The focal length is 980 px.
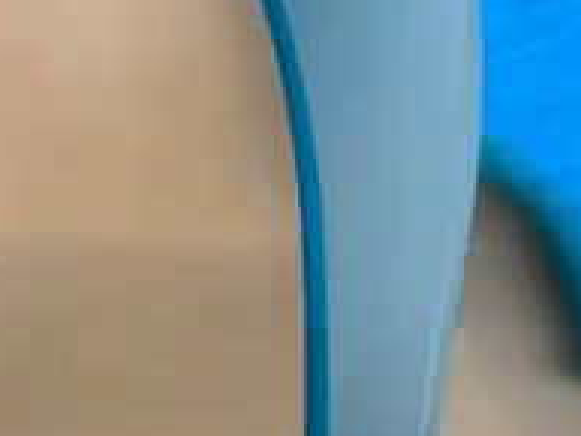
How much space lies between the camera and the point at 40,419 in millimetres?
162

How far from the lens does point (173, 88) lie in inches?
6.50

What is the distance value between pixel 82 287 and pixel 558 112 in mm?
83

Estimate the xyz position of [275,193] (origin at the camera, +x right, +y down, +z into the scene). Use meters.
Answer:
(-0.003, -0.004, 0.168)

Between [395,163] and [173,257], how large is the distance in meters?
0.089

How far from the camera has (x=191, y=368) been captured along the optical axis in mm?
166

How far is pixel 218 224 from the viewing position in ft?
0.546

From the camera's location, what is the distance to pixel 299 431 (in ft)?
0.555

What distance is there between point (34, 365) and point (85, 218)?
0.086ft

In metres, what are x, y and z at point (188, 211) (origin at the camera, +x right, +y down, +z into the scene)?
(-0.017, -0.001, 0.166)

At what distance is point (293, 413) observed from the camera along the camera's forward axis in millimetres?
169

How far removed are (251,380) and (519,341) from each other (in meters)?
0.049

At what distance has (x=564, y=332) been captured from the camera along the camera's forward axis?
17.6cm

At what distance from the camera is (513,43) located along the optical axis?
16.0 centimetres

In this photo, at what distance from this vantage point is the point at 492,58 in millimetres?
159

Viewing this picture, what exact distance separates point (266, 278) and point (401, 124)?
0.090 metres

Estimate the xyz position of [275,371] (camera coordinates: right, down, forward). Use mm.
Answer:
(-3, 27, 168)
